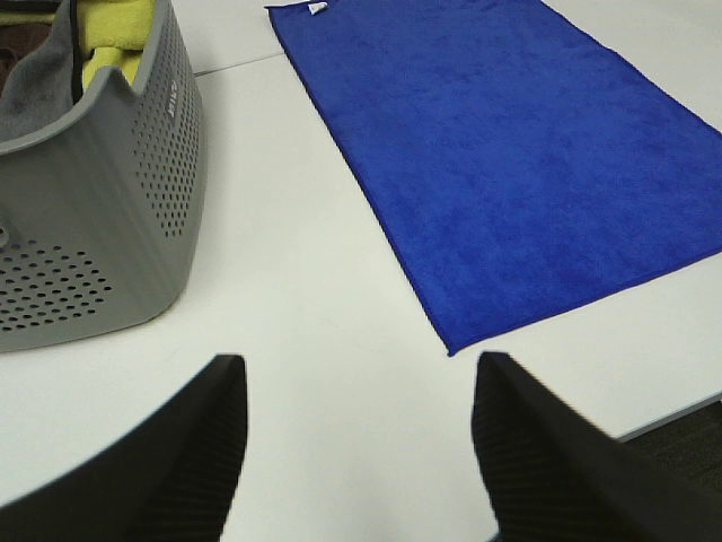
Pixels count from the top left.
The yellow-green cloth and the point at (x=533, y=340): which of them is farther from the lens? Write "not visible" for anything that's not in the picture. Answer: yellow-green cloth
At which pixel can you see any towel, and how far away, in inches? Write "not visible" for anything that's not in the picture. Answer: (x=508, y=146), 22 inches
